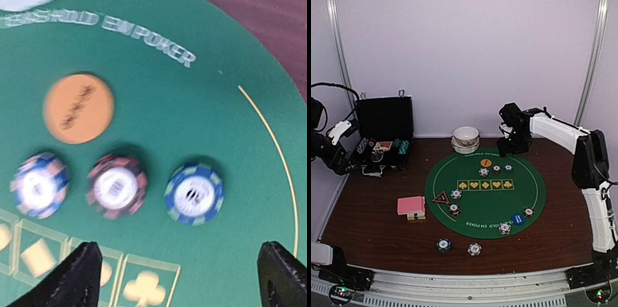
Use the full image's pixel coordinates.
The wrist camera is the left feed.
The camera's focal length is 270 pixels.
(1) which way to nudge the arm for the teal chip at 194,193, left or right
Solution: Right
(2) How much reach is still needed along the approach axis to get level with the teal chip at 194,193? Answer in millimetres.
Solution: 76 mm
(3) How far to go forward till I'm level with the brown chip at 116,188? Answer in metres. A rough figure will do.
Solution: 0.07 m
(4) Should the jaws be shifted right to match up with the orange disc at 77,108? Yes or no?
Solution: No
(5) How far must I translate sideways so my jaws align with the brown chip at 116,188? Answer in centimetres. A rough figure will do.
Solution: 4 cm to the left
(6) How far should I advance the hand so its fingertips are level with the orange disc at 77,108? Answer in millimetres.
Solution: 104 mm
